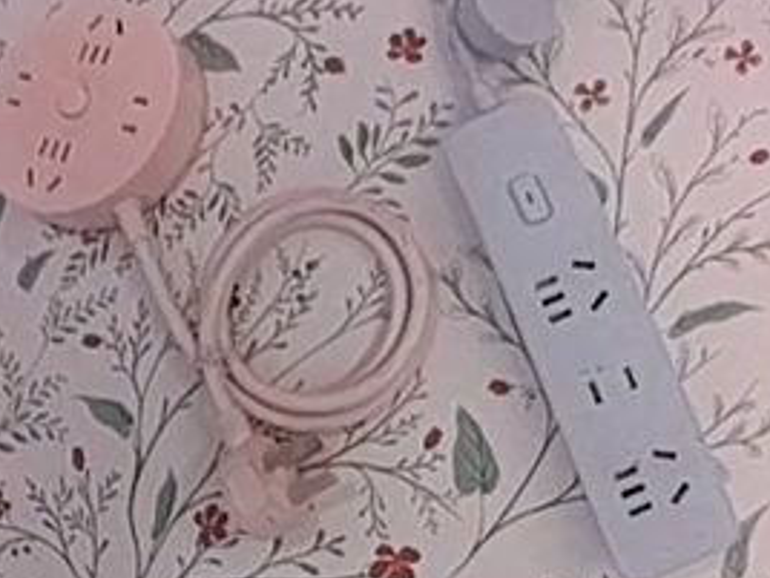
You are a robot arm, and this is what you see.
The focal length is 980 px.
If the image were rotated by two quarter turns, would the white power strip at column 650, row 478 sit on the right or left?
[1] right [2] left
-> 2
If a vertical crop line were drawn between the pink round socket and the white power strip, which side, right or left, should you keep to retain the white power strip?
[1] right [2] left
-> 1
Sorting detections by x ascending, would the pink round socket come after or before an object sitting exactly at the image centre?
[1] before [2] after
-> 1
